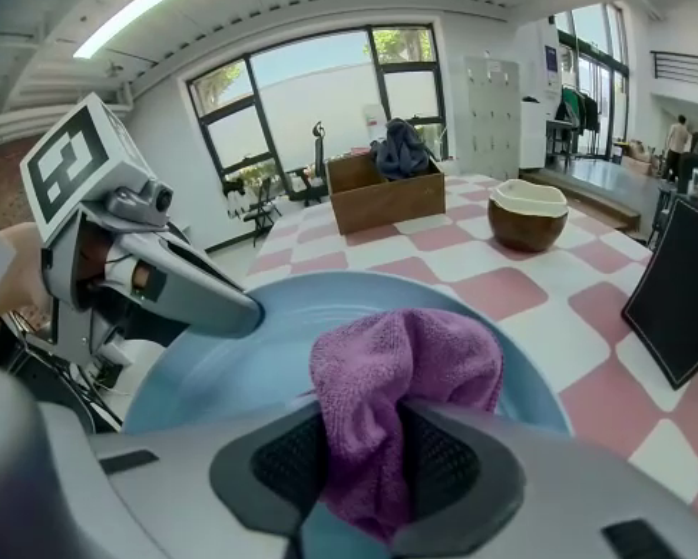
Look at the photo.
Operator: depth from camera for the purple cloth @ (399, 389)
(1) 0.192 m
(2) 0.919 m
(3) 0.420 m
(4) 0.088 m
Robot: 4
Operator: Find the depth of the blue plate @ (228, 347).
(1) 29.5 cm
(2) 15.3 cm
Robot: 2
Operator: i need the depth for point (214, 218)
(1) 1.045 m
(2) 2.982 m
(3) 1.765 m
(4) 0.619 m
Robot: 2
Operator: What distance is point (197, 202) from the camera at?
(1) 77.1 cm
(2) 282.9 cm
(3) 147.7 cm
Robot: 2
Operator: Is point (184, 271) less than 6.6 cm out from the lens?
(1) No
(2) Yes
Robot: 1
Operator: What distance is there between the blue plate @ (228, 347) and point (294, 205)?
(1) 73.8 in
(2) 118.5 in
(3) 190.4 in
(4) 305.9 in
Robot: 2
